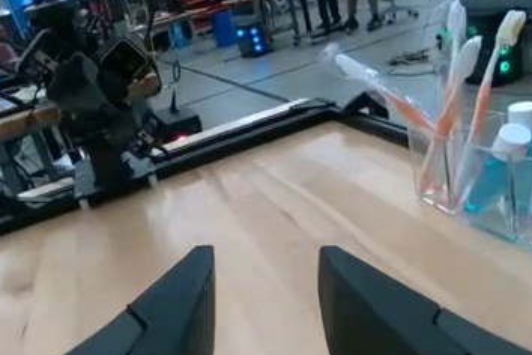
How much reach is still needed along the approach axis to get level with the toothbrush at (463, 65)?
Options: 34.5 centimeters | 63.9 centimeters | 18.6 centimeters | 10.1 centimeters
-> 34.5 centimeters
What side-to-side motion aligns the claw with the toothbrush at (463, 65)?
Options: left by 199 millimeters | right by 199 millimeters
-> right by 199 millimeters
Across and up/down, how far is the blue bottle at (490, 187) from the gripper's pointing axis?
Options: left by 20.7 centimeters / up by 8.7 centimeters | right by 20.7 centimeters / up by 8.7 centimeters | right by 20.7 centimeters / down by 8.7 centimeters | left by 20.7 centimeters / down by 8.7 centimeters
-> right by 20.7 centimeters / down by 8.7 centimeters
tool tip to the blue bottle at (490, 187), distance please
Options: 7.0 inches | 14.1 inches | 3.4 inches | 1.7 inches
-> 14.1 inches
